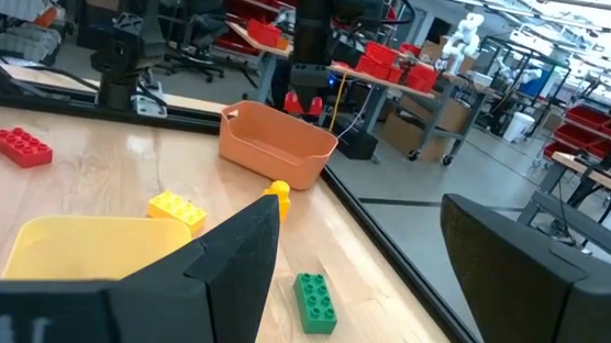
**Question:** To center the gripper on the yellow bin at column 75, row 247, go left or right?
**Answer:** Left

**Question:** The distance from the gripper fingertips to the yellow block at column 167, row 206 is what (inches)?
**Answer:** 14.5in

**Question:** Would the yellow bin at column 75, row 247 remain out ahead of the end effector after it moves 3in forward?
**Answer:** Yes

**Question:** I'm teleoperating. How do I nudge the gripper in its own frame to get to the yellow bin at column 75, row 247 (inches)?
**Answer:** Left 8.9in, down 5.2in, forward 6.2in

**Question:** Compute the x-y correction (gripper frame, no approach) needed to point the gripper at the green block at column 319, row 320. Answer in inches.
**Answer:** Left 0.6in, down 9.0in

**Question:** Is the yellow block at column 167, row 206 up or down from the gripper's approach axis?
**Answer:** Down

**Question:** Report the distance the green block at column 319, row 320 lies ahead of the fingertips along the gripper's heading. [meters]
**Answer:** 0.171m

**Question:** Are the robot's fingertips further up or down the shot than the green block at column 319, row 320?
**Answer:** Up

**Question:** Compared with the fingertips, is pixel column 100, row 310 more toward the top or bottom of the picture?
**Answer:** Bottom

